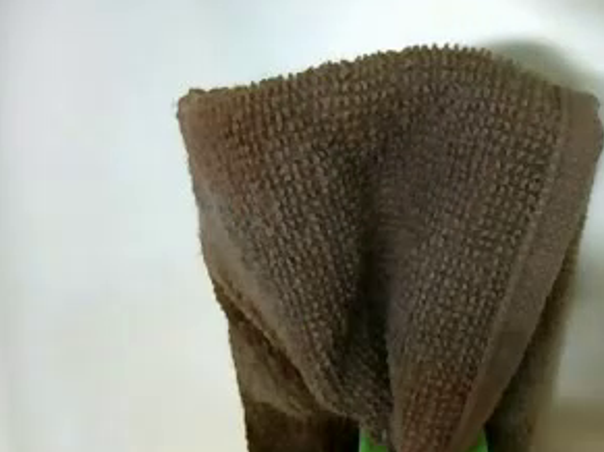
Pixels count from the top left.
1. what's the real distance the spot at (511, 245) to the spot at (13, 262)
Approx. 14.3 centimeters.
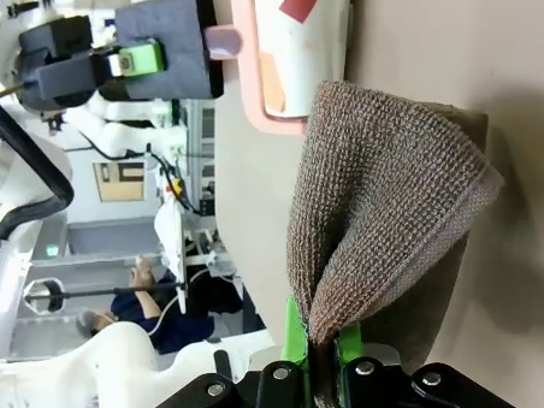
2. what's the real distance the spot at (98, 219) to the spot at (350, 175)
Approx. 508.6 centimeters.
